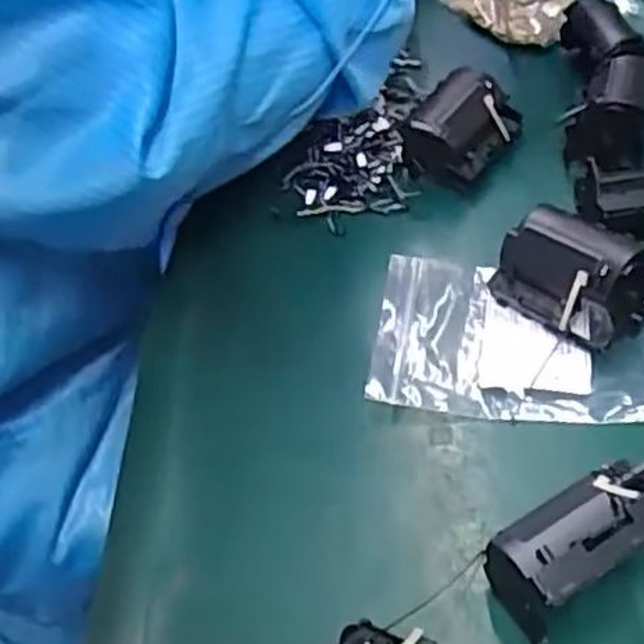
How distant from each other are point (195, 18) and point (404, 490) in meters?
0.259

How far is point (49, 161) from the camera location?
413mm

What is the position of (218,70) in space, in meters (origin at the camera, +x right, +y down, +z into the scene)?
(-0.047, -0.123, 0.435)

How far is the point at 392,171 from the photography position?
1.635ft

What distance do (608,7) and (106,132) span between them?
337mm

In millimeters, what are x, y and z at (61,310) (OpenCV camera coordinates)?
(-148, -6, 530)

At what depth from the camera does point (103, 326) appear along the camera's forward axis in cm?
55.8

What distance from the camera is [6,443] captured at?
1.788ft

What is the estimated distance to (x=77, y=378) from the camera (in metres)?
0.560

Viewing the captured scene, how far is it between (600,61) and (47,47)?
0.318m

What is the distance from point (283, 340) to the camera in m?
0.425

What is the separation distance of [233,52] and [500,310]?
185 mm

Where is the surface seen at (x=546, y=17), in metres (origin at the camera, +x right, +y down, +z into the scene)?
(0.167, -0.223, 0.616)

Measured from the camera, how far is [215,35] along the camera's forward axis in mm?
442

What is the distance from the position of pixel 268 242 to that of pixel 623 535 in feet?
0.888

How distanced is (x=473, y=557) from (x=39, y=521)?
1.121ft

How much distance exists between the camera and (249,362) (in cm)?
42.4

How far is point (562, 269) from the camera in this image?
0.386 metres
